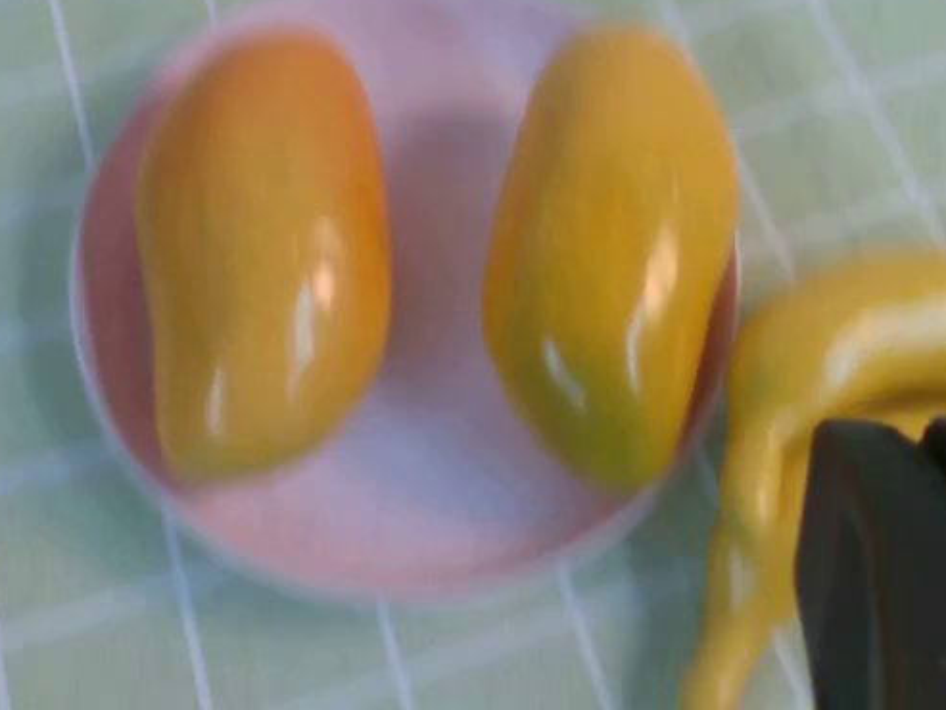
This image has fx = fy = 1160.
Would you say the plump fruit at (261, 200) is narrower than 100 millimeters?
A: Yes
B: No
A: Yes
With respect to the picture, does the plump fruit at (261, 200) head down or up to reach the pink plate at (432, 499)?
A: down
B: up
A: down
Using the plump fruit at (261, 200) as the origin, is the yellow fruit at (910, 336) up or down along the image's vertical axis?
A: down
B: up
A: down
In the camera view, which way is the plump fruit at (261, 200) from the pink plate at (432, 499): left or right?
A: right
B: left
B: left
Going by the photo, to move the plump fruit at (261, 200) to where the yellow fruit at (910, 336) is, would you go right or left?
A: right
B: left
A: right
